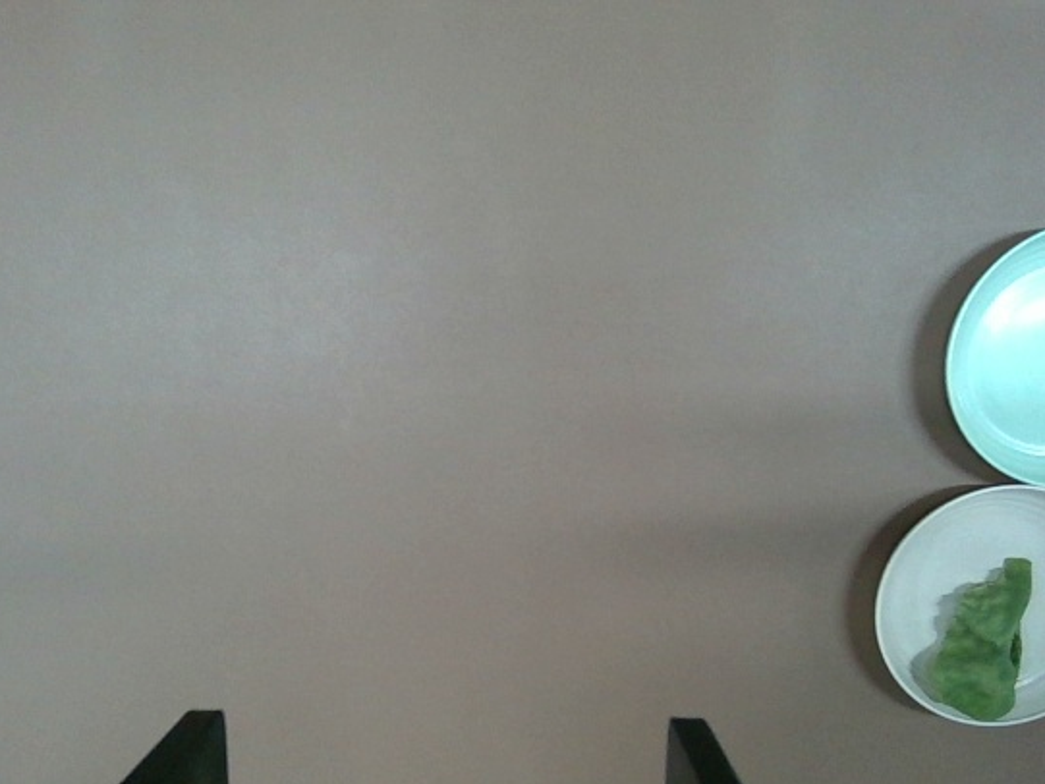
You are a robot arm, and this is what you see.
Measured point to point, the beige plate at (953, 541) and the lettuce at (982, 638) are 7.7 centimeters apart.
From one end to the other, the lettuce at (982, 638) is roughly 11.1 centimeters.
